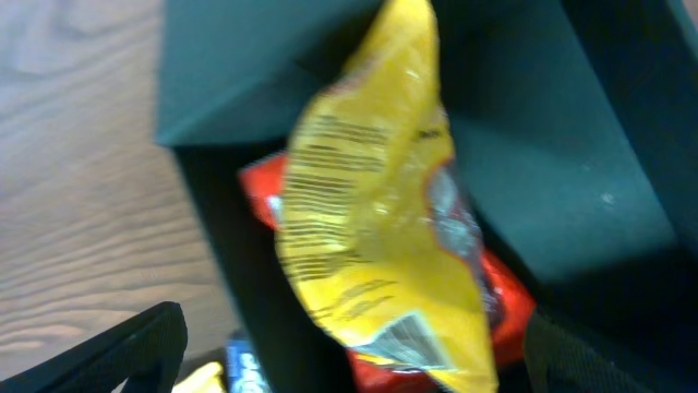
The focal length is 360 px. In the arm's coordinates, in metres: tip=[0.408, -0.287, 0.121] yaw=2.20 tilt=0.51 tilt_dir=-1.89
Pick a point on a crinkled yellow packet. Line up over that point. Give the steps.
Crinkled yellow packet: at (371, 218)
Spot straight below the gripper: (361, 306)
Offset right in the picture ≈ -0.002 m
Offset up in the picture ≈ 0.024 m
Picture right, in the arm's axes = (cos(yaw), sin(yaw)) = (cos(2.20), sin(2.20)) = (-0.589, 0.808)
Picture up, in the arm's axes = (-sin(yaw), cos(yaw)) = (-0.808, -0.589)
Move = offset right * picture right + offset up * picture up = -0.002 * (-0.589, 0.808) + 0.024 * (-0.808, -0.589) = (-0.018, -0.016) m
Target = tip + move = (0.408, -0.287) + (-0.018, -0.016) = (0.390, -0.303) m
Distance to move = sqrt((-0.018)^2 + (-0.016)^2) = 0.024 m
Lined up already (within 0.02 m)? 0.024 >= 0.02, so no
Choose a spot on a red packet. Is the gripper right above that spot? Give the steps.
Red packet: at (507, 300)
Spot straight below the gripper: (361, 306)
Offset right in the picture ≈ 0.049 m
Offset up in the picture ≈ -0.018 m
Picture right, in the arm's axes = (cos(yaw), sin(yaw)) = (cos(2.20), sin(2.20)) = (-0.589, 0.808)
Picture up, in the arm's axes = (-sin(yaw), cos(yaw)) = (-0.808, -0.589)
Move = offset right * picture right + offset up * picture up = 0.049 * (-0.589, 0.808) + (-0.018) * (-0.808, -0.589) = (-0.014, 0.050) m
Target = tip + move = (0.408, -0.287) + (-0.014, 0.050) = (0.394, -0.237) m
Distance to move = sqrt((-0.014)^2 + 0.050^2) = 0.052 m
Lined up (within 0.02 m)? 0.052 >= 0.02, so no
